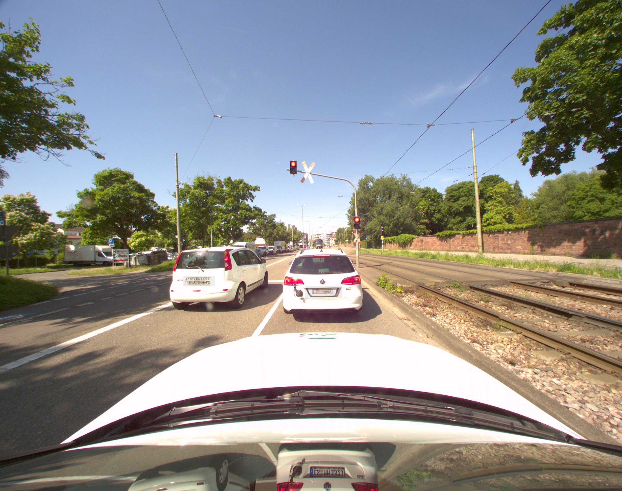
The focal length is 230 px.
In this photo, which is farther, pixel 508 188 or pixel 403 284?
pixel 508 188

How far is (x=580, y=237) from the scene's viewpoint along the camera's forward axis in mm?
12909

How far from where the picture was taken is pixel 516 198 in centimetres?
7347

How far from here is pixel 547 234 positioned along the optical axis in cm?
1477

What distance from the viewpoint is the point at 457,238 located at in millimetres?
24424

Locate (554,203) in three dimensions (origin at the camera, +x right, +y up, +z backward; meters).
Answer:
(60.89, 10.20, -59.21)

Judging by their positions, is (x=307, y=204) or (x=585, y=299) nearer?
(x=585, y=299)

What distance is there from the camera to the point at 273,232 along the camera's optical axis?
55373mm

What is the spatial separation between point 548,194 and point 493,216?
12883 mm

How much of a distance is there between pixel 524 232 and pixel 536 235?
830mm

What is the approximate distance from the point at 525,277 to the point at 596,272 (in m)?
1.92

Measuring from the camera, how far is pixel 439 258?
16729 millimetres

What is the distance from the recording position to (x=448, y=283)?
7.90m

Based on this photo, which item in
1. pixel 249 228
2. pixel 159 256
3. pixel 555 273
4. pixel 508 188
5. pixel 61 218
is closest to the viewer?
pixel 555 273

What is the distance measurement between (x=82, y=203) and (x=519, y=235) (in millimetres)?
36325

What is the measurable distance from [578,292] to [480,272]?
13.6 feet

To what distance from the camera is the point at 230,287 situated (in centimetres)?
546

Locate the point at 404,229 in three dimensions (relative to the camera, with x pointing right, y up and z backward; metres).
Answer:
(20.35, 3.28, -53.22)

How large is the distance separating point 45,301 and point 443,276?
1466cm

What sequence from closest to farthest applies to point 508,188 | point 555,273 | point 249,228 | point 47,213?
point 555,273
point 47,213
point 249,228
point 508,188

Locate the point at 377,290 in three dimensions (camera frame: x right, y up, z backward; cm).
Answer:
(196, -145, -733)

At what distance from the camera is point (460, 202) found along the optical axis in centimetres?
7510
